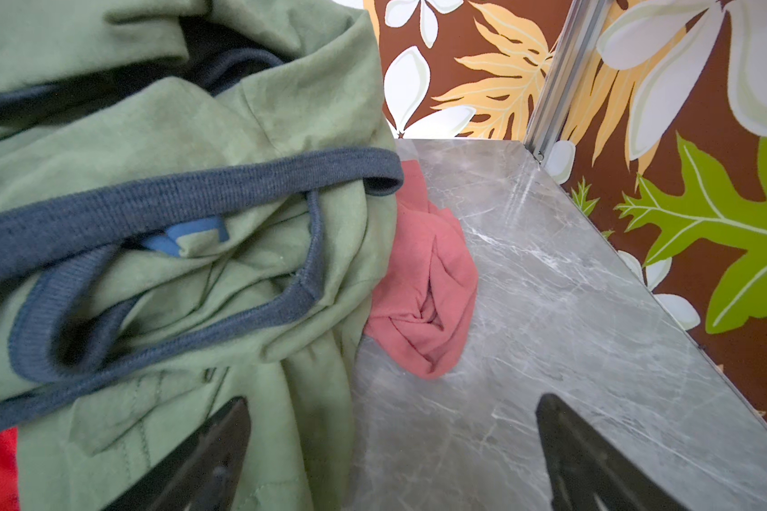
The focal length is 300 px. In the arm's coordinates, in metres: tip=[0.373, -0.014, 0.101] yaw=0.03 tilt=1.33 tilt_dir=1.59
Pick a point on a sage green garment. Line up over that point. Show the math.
Sage green garment: pixel (169, 204)
Where the gripper would land: (378, 493)
Offset right in the image: about -0.078 m
Offset up in the image: about 0.048 m
Image right, in the arm's axes = (cos(yaw), sin(yaw)) = (cos(0.03), sin(0.03)) = (1.000, 0.030)
Image up, in the arm's axes = (-sin(yaw), cos(yaw)) = (-0.030, 1.000)
Move = offset right * image right + offset up * image up = -0.078 * (1.000, 0.030) + 0.048 * (-0.030, 1.000) = (-0.079, 0.046) m
Goal = tip + move = (0.373, -0.014) + (-0.079, 0.046) = (0.294, 0.032) m
Distance to move = sqrt((-0.079)^2 + 0.046^2) = 0.091 m
Lined up already (within 0.02 m)? 0.091 >= 0.02, so no
